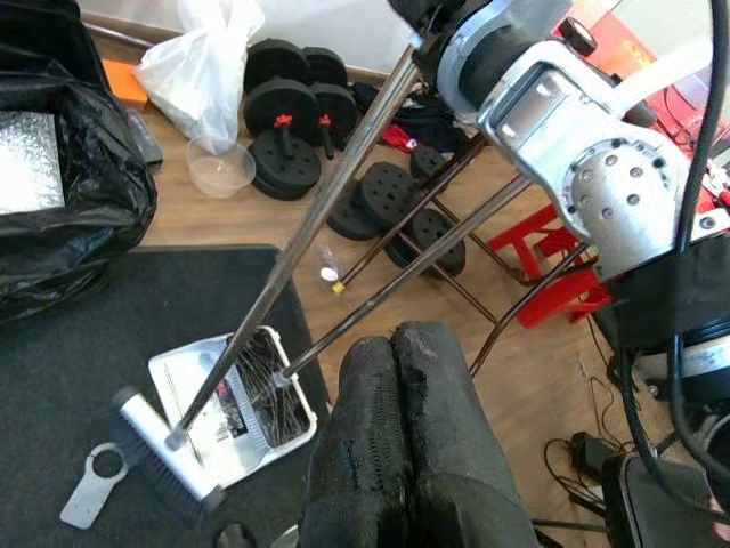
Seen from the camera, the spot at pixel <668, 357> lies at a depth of 8.9 inches.
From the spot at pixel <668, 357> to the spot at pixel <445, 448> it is 8.2 inches.
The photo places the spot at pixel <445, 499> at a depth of 2.5 inches.
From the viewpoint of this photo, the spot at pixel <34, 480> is 26.8 inches away.
